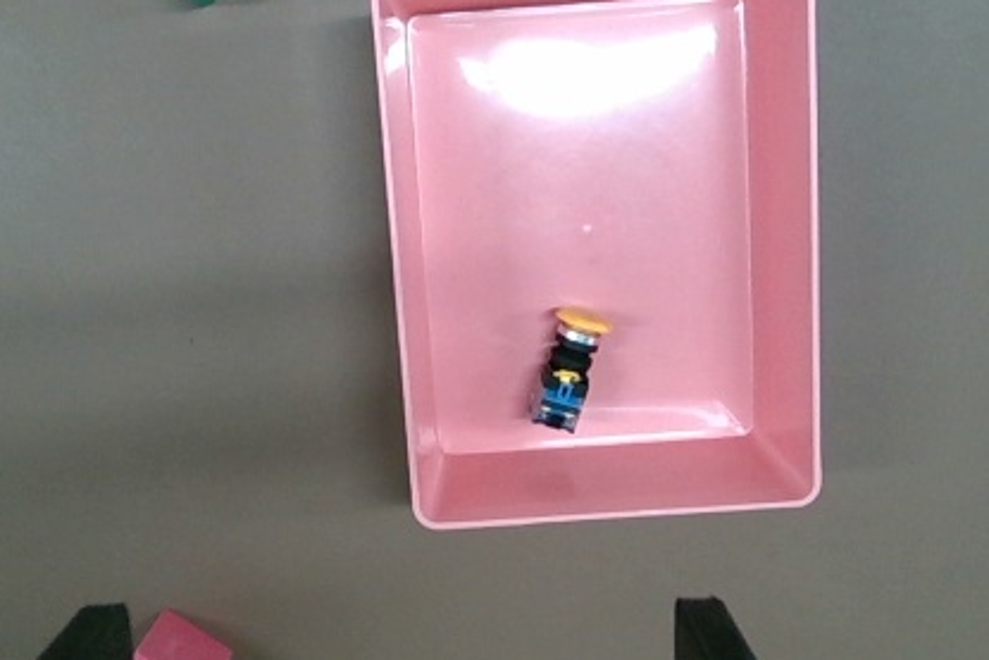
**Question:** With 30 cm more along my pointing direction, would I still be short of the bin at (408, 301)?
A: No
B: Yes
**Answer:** B

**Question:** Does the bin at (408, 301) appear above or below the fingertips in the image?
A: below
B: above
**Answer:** B

